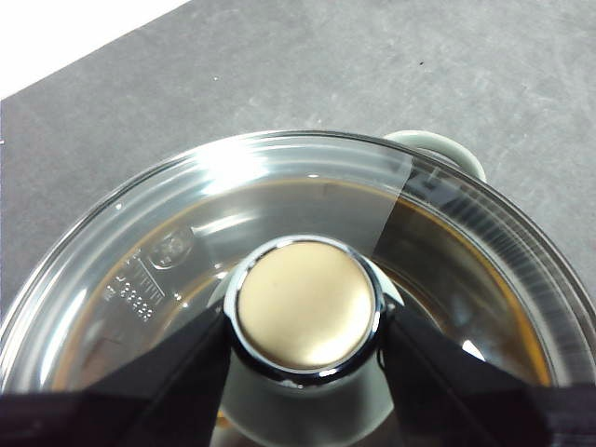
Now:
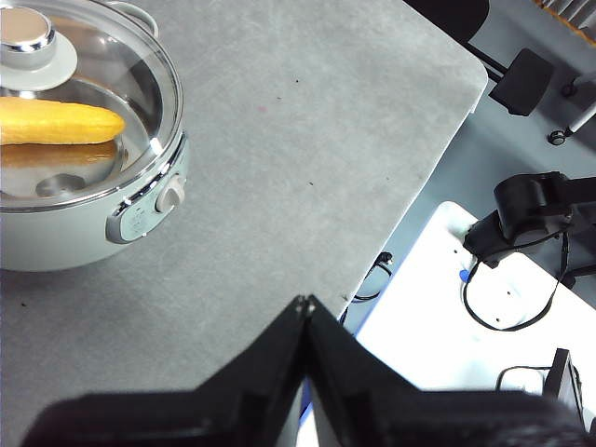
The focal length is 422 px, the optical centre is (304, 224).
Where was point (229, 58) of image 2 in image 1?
[523, 162]
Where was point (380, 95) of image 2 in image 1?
out of view
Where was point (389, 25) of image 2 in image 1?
out of view
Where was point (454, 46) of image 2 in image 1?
out of view
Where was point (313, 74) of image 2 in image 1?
out of view
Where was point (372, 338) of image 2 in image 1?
out of view
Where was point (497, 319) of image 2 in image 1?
out of view
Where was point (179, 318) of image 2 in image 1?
out of view
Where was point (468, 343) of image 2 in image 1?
out of view
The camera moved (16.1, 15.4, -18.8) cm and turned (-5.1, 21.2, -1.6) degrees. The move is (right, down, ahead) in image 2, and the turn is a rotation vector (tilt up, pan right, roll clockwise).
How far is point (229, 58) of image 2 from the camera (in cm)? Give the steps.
Match in image 1: (523, 162)
Lens distortion: small
Without the rotation = (523, 162) rotated by (5.1, -21.2, 1.6) degrees = (354, 135)
Parallax in x = 354 - 229 = 125 px
Pixels from centre = 354 - 304 = 50 px
Depth = (focal length · move right - pixels from centre · move ahead) / parallax = (422 · 16.1 - 50 · (-18.8)) / 125 = (6794.2 - (-940)) / 125 = 7734.2 / 125 = 61.9 cm
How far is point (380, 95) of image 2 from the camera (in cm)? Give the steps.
Match in image 1: out of view, so can't triangulate
Estimated depth ≈ 70.0 cm
